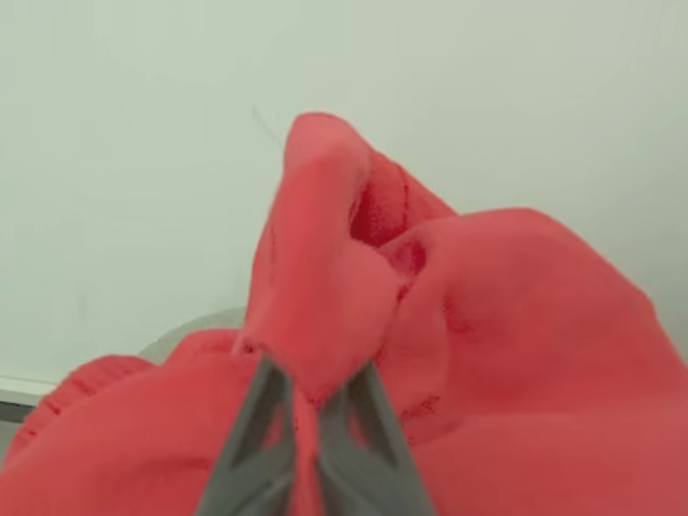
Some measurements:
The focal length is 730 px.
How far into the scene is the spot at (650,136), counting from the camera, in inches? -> 16.3 in
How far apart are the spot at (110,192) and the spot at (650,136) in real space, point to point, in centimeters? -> 34.9 cm
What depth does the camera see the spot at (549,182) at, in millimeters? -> 439 mm
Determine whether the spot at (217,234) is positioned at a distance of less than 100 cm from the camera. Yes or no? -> Yes
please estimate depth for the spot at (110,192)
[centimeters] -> 51.3 cm
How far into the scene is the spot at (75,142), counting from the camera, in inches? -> 19.5 in
